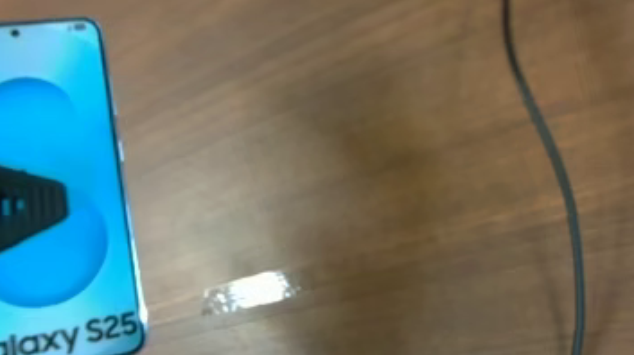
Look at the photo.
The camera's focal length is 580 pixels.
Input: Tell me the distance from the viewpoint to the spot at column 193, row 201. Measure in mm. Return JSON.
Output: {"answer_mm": 411}
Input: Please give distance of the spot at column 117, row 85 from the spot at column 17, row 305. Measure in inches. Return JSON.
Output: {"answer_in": 11.2}
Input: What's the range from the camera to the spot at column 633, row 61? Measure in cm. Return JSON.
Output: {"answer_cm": 28.4}
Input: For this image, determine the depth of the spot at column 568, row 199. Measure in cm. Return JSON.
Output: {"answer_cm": 28.6}
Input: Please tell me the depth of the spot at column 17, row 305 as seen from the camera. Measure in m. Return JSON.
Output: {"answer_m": 0.222}
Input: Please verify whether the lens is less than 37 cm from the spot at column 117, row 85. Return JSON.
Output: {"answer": false}
